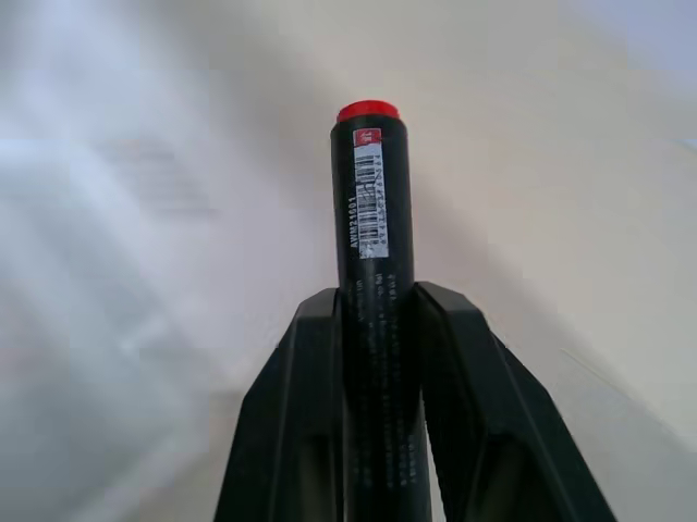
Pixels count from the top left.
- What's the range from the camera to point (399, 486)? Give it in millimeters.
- ~81 millimeters
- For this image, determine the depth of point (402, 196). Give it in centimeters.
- ~9.2 centimeters
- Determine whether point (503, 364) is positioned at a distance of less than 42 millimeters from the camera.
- no
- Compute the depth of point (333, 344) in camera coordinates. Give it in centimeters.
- ~6.9 centimeters
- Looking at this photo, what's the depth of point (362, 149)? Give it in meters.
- ~0.091 meters
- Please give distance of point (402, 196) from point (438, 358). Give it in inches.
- ~1.4 inches
